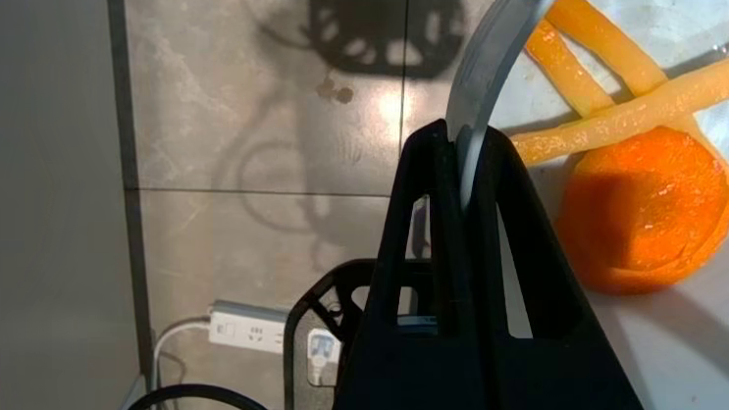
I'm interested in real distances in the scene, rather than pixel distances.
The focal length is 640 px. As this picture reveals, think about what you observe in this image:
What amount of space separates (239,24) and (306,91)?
126 mm

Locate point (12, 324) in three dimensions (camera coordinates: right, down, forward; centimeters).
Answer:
(-31.1, 10.5, 58.6)

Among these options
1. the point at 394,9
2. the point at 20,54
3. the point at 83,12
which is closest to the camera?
the point at 20,54

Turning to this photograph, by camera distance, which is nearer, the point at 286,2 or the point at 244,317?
the point at 286,2

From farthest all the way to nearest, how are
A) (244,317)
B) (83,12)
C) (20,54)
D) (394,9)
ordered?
(244,317)
(394,9)
(83,12)
(20,54)

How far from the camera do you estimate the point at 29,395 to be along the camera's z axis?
0.62 metres

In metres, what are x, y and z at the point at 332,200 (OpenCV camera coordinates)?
(-0.046, -0.007, 0.942)

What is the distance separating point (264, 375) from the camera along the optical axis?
3.462 feet

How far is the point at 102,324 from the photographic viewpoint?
0.79 metres

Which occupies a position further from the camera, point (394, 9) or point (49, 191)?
point (394, 9)

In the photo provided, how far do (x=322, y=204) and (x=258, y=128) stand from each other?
0.14 metres

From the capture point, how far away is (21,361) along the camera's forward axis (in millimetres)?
605

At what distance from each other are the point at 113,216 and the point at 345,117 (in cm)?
32.8

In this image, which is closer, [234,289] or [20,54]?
[20,54]

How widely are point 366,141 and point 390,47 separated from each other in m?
0.14

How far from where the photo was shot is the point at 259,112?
2.944 ft

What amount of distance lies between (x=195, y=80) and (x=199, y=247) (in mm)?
250

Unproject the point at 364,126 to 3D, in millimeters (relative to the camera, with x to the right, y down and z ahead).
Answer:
(1, -112, 903)

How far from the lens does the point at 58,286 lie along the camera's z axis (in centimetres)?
67.1

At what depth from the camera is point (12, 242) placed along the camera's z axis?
0.58 metres

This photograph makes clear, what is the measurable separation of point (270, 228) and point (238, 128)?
0.15 metres

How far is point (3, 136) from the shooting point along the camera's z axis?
21.77 inches

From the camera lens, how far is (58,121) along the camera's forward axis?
0.65 m
